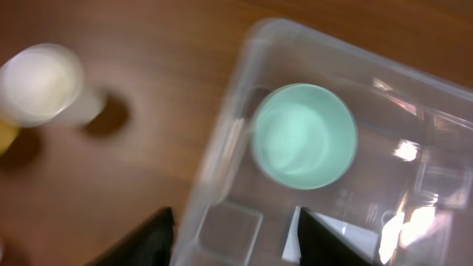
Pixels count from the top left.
Quick one: is the container located at (406, 179) leftward of the tool tip? Reply YES or NO. NO
State whether the mint green bowl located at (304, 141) appears left or right of the gripper. Right
Give the along-axis distance from the fingertip plane to the container located at (406, 179). Roughly 20.4cm
How far is the mint green bowl in front of your fingers, counting only the direction they point? Roughly 20.4cm
